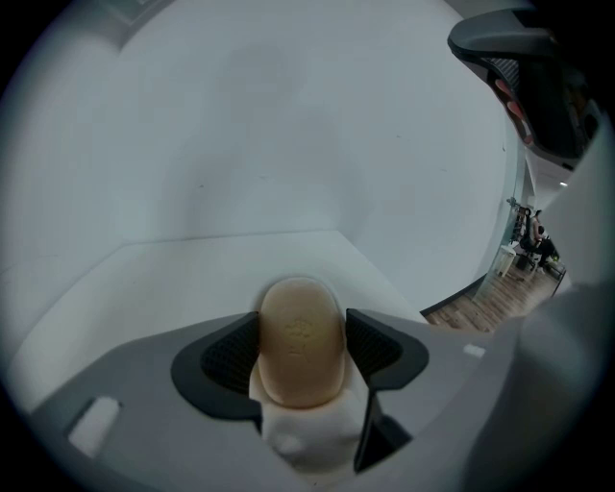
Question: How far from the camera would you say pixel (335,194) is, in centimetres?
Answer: 41.1 cm

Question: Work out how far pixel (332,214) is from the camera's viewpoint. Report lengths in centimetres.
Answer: 43.7 cm

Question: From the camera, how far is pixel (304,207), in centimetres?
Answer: 41.4 cm

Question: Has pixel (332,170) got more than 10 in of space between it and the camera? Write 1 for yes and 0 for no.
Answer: 1

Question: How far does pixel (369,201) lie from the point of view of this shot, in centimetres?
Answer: 43.4 cm

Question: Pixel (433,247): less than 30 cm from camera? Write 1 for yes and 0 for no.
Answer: 0

